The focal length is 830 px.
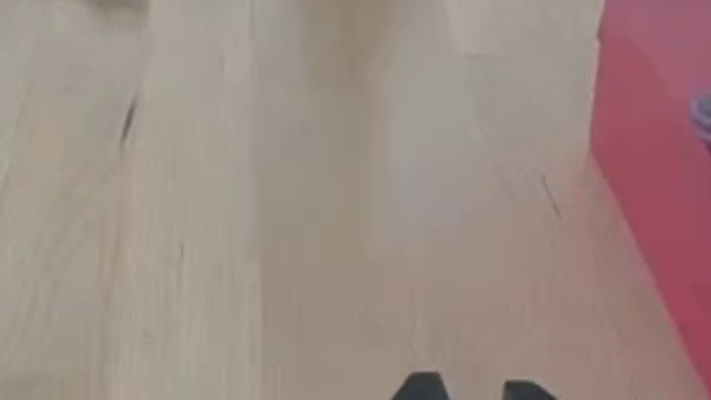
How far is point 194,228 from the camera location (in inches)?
12.26

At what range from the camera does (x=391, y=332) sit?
27.7 cm

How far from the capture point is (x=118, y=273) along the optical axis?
0.968 feet

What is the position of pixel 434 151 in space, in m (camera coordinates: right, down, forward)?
(0.033, -0.019, 0.346)

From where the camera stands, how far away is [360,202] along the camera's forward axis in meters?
0.323

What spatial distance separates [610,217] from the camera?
1.045ft

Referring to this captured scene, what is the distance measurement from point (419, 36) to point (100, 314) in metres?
0.205

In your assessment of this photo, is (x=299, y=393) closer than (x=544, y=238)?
Yes

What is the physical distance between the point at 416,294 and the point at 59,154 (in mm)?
153

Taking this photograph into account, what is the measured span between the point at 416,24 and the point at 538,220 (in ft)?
0.455

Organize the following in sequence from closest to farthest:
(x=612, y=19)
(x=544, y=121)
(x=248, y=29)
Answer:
(x=612, y=19)
(x=544, y=121)
(x=248, y=29)

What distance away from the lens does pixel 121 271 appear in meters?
0.295

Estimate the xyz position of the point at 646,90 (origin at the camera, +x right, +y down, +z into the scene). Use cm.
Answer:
(10.0, -3.8, 28.5)

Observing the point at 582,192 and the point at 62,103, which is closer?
the point at 582,192

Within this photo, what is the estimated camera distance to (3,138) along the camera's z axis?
13.58 inches

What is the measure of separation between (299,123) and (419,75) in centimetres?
6.4

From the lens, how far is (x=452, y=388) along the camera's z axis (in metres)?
0.261

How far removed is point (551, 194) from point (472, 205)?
0.108 ft

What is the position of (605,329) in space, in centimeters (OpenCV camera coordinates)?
(8.6, 4.5, 27.9)

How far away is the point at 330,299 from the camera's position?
0.287 metres

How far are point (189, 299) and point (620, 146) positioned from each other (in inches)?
6.60

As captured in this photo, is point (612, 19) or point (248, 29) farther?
point (248, 29)

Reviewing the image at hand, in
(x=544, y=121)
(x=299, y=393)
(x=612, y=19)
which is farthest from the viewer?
(x=544, y=121)
